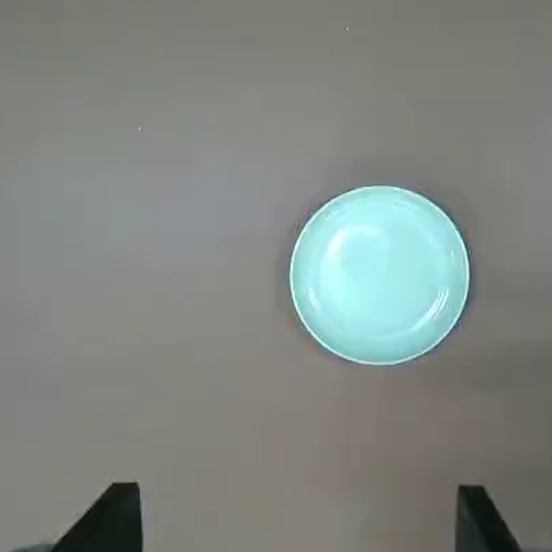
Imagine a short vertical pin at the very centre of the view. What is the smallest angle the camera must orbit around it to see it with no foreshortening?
Approximately 80 deg
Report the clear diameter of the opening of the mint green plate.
Approximately 7.3 inches
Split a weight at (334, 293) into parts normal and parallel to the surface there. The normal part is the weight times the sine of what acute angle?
Approximately 88 deg
